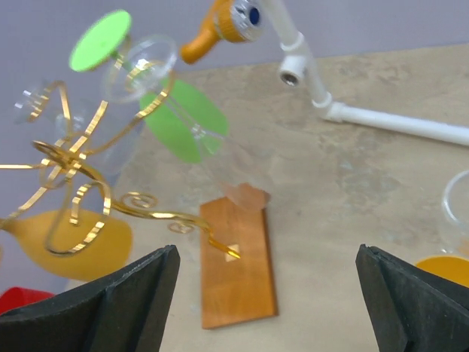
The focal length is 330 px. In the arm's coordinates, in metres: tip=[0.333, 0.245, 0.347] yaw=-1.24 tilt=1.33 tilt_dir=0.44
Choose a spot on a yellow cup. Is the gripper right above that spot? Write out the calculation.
Yellow cup: at (453, 267)
Where the gripper would land: (383, 345)
Offset right in the image ≈ 0.088 m
Offset up in the image ≈ 0.037 m
Image right, in the arm's axes = (cos(yaw), sin(yaw)) = (cos(-1.24), sin(-1.24)) = (0.325, -0.946)
Image up, in the arm's axes = (-sin(yaw), cos(yaw)) = (0.946, 0.325)
Move = offset right * image right + offset up * image up = 0.088 * (0.325, -0.946) + 0.037 * (0.946, 0.325) = (0.064, -0.071) m
Goal = tip + move = (0.333, 0.245) + (0.064, -0.071) = (0.397, 0.174) m
Length of the move = sqrt(0.064^2 + (-0.071)^2) = 0.096 m
Lined up (within 0.02 m)? 0.096 >= 0.02, so no
